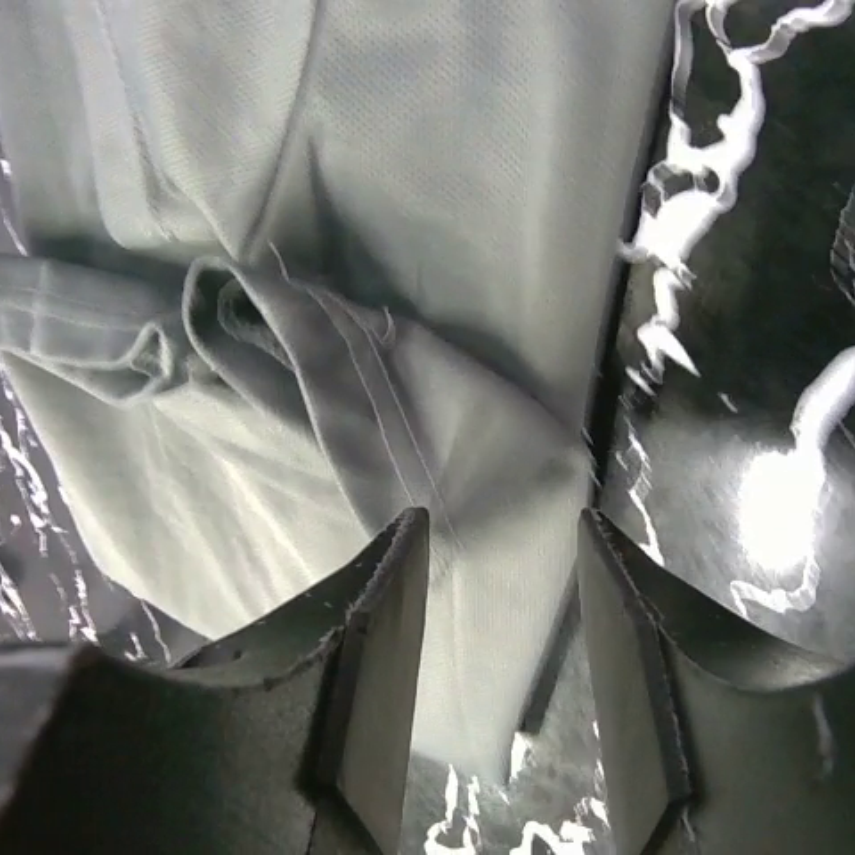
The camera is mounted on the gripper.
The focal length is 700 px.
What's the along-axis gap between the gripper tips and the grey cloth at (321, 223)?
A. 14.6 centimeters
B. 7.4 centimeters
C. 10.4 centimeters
B
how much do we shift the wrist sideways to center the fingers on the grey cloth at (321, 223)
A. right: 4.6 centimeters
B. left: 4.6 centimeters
B
